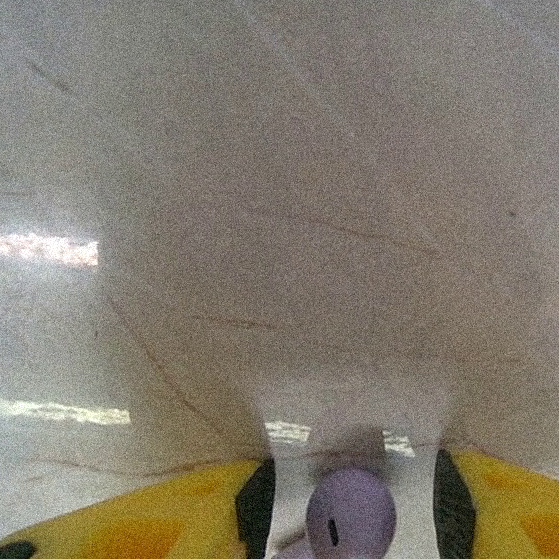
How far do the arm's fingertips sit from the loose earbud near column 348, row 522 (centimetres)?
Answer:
About 1 cm
